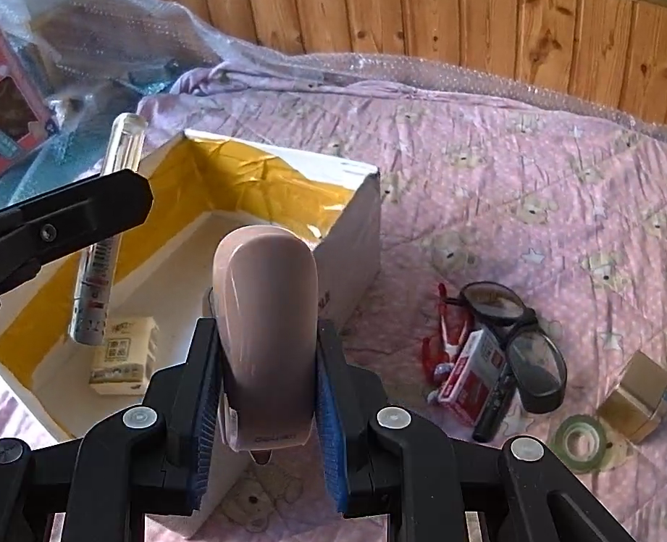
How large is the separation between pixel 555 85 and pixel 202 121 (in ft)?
1.931

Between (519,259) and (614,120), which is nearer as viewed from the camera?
(519,259)

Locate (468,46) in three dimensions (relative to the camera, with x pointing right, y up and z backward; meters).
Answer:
(0.225, 0.339, -0.614)

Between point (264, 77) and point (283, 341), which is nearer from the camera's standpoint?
point (283, 341)

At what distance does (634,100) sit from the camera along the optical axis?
0.558m

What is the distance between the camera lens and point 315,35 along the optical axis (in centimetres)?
68.8

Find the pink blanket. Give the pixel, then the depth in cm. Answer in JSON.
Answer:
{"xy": [628, 244], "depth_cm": 43.6}

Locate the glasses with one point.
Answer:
[513, 338]

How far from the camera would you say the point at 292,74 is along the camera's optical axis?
71.4 centimetres

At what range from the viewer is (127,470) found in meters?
0.065

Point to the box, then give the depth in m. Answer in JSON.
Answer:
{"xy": [350, 211], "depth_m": 0.331}

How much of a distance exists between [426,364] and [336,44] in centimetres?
56.4

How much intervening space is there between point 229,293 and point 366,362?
29.0 centimetres

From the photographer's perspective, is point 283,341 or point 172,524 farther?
point 172,524

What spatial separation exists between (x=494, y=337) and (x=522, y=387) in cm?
5.9

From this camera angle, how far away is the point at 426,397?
0.350 metres

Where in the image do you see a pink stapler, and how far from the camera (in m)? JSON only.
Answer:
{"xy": [264, 331], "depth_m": 0.105}

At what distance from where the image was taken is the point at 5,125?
64.1 cm

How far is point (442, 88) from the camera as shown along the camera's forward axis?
673 millimetres

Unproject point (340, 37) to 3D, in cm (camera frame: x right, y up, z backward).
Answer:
(2.2, 38.8, -67.8)

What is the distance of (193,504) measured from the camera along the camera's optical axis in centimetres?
7.1
